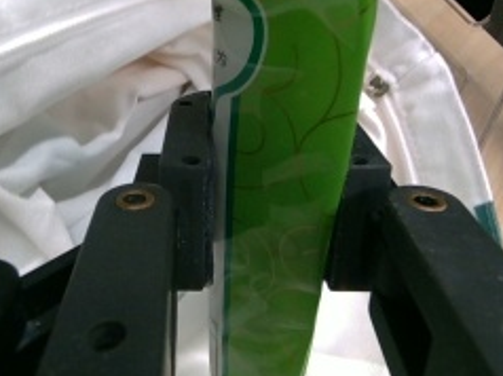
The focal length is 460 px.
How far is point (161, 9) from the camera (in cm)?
19.2
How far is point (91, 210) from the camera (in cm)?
18.3
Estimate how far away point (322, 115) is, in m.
0.074
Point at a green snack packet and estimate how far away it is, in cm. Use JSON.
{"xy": [294, 1], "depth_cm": 6.6}
